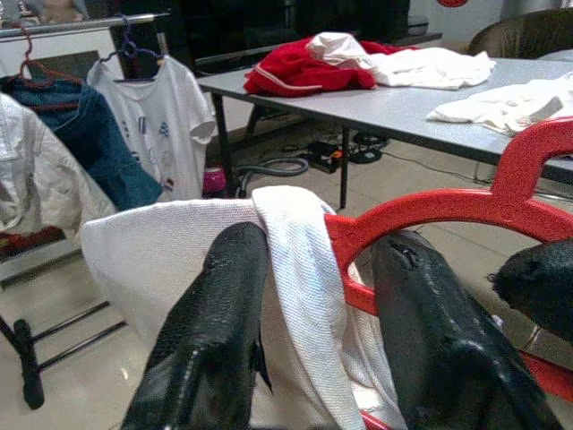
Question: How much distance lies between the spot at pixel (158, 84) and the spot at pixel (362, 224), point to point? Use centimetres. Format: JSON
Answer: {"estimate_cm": 98.1}

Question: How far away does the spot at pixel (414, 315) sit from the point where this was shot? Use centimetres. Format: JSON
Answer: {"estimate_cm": 6.6}

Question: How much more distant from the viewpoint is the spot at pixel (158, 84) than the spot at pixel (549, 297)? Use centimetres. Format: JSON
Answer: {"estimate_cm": 86.9}

